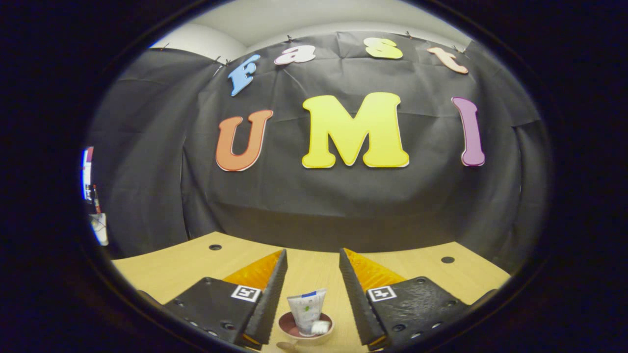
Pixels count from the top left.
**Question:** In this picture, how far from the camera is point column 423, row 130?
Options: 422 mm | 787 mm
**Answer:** 422 mm

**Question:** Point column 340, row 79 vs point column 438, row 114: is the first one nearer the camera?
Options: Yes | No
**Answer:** No

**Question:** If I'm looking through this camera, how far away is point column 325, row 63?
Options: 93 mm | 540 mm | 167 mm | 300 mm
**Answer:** 540 mm

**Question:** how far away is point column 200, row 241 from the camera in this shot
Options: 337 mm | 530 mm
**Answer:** 530 mm

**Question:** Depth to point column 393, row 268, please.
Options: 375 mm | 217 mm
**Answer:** 375 mm

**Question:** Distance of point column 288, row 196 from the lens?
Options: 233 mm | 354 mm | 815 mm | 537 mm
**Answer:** 537 mm

